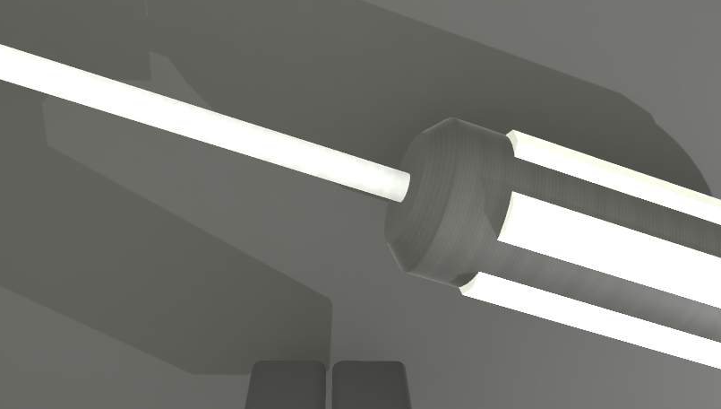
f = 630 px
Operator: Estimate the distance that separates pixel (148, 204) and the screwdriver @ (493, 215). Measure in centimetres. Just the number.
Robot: 5.1
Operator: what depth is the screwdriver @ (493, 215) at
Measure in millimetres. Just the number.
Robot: 72
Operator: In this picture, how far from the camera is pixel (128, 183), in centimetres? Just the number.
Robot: 9.2
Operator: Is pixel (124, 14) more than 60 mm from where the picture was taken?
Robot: yes
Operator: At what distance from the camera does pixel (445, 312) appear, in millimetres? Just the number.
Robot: 103
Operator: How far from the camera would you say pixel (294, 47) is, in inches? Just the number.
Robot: 3.3
